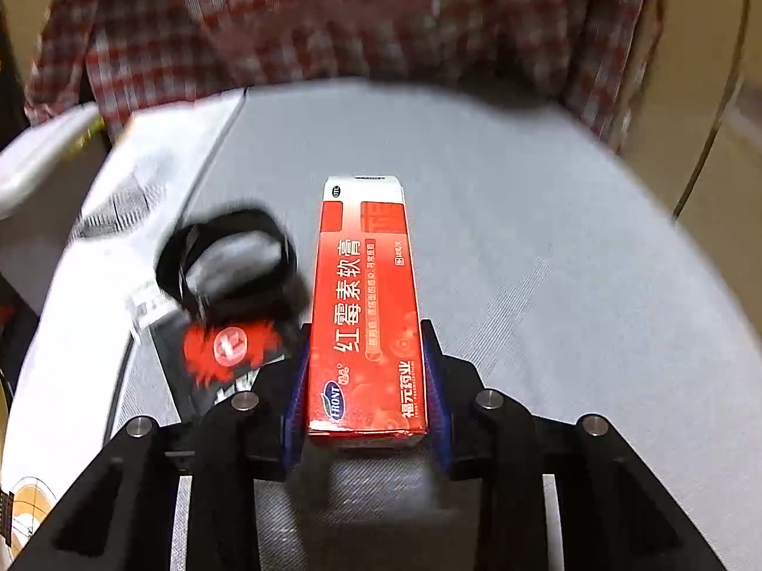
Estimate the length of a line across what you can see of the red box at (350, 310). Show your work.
Actual size ≈ 3.2 cm
Edges: (313, 311), (416, 310)
Apparent size = √((416 − 313)² + (311 − 310)²) = 103 px
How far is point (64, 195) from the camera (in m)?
0.33
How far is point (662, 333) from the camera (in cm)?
14.9
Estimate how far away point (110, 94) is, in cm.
38.5
